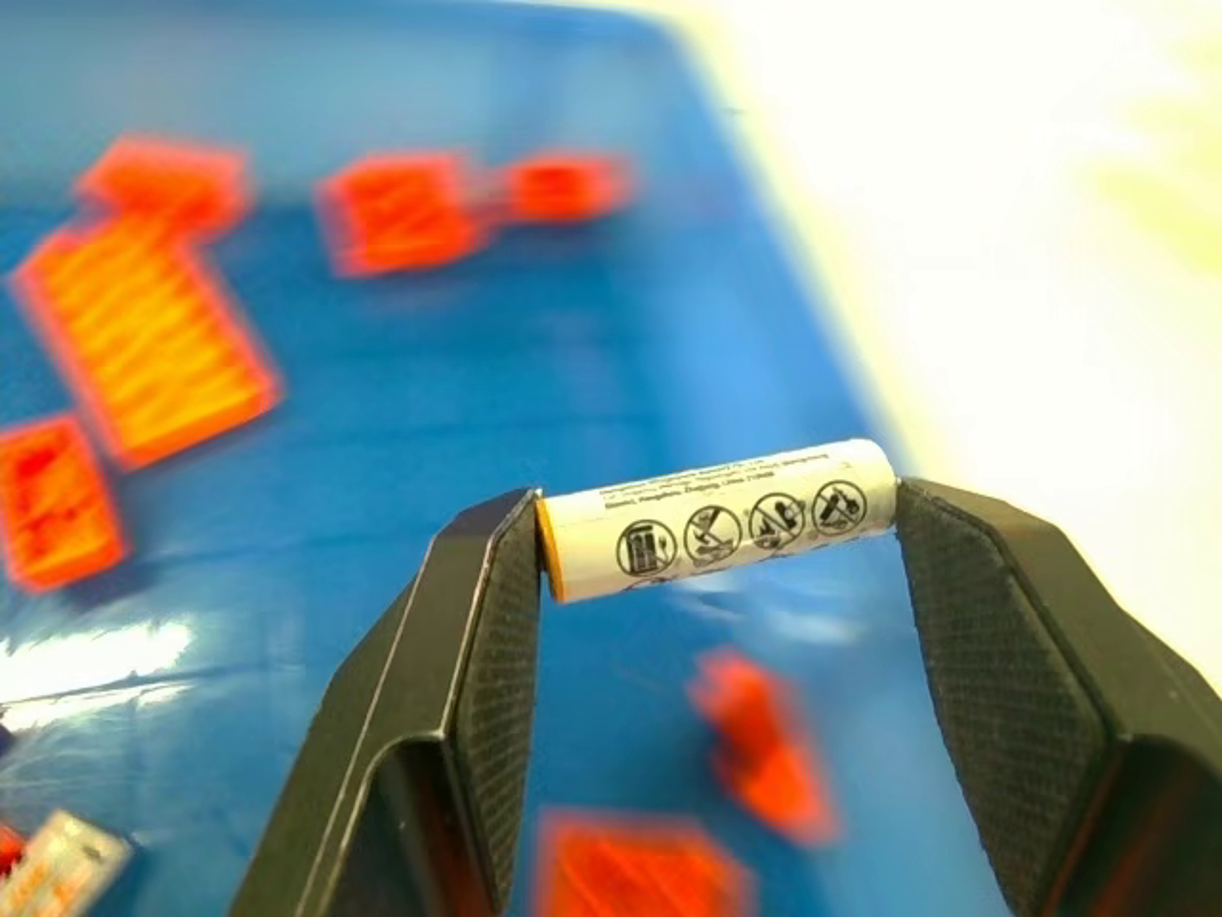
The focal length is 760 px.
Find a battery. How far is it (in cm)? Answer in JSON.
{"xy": [690, 524], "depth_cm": 9.9}
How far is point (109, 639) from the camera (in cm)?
15.2
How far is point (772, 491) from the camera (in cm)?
10.0
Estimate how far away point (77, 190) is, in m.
0.204
